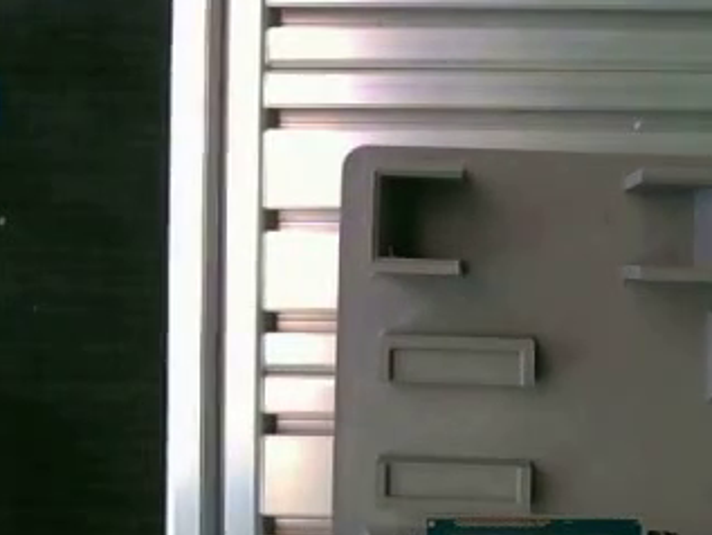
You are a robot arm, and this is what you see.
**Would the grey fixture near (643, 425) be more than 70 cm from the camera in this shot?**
nope

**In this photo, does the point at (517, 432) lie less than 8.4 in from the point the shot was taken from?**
nope

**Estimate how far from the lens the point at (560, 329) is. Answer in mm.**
Roughly 333 mm.

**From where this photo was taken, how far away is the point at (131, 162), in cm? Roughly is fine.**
I'd estimate 126 cm.

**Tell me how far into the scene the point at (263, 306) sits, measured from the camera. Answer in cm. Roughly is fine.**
Looks like 36 cm.

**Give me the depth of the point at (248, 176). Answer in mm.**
357 mm, roughly.

